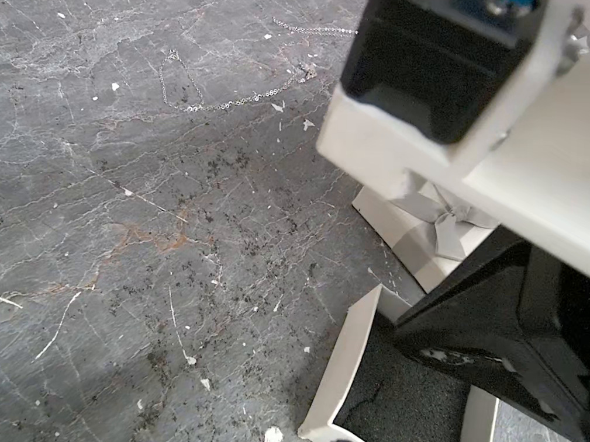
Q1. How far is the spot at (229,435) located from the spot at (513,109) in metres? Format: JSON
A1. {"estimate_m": 0.156}

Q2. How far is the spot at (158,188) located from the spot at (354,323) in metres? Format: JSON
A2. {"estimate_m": 0.129}

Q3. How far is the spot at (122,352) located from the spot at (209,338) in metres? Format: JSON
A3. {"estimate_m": 0.041}

